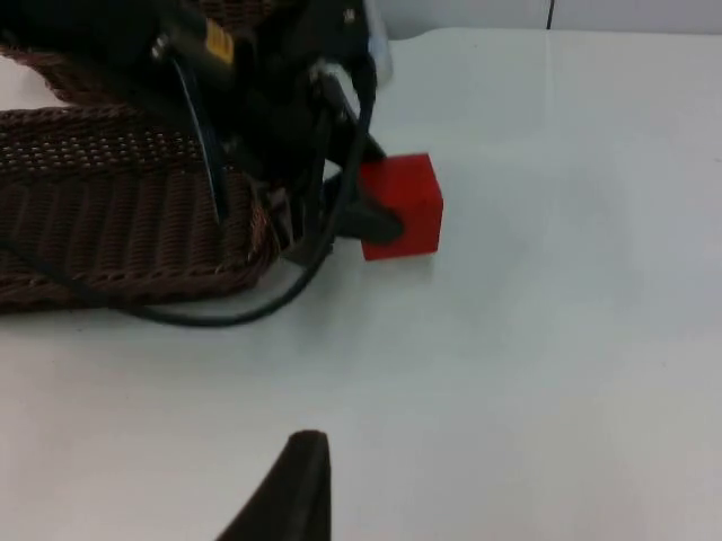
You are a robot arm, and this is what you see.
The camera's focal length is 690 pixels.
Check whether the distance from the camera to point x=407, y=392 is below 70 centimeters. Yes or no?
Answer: yes
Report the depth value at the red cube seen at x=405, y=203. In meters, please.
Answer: 0.421 meters
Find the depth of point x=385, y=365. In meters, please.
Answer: 0.456 meters
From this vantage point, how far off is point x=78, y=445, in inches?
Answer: 16.9 inches
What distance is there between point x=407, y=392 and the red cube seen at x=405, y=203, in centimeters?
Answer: 12.1 centimeters
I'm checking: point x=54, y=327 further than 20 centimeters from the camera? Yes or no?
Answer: yes
